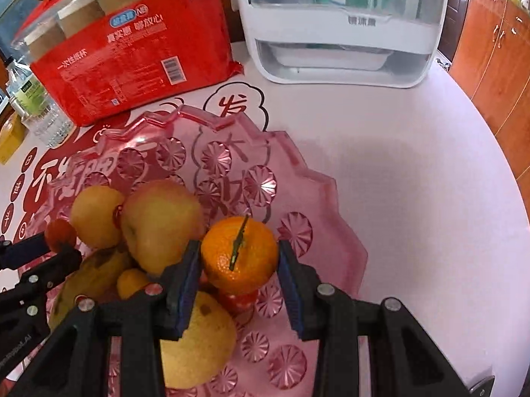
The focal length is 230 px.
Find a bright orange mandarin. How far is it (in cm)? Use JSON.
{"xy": [255, 265], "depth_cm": 9.8}
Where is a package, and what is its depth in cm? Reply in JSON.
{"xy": [142, 23], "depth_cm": 20.0}
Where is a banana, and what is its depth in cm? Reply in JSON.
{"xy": [98, 274], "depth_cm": 15.1}
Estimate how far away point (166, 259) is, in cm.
13.8
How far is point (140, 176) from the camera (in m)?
0.202
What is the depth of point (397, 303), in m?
0.062
